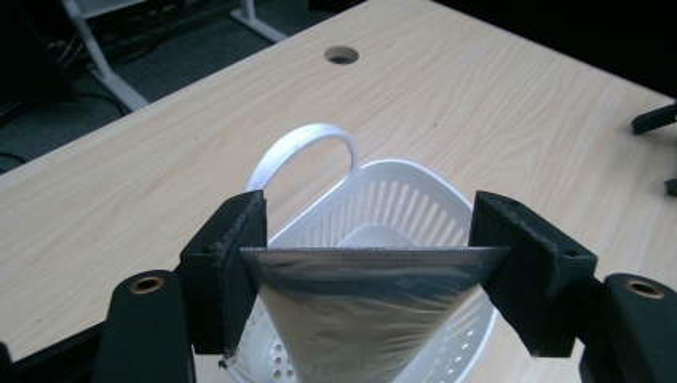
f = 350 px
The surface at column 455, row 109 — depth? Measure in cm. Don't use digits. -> forty-three centimetres
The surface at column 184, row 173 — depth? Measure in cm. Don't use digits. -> thirty-four centimetres
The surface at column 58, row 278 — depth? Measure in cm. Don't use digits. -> twenty-seven centimetres
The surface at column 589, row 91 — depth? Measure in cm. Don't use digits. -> forty-seven centimetres
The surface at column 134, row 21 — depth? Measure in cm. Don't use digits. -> one hundred seventy-nine centimetres
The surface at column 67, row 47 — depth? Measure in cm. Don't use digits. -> one hundred forty-eight centimetres
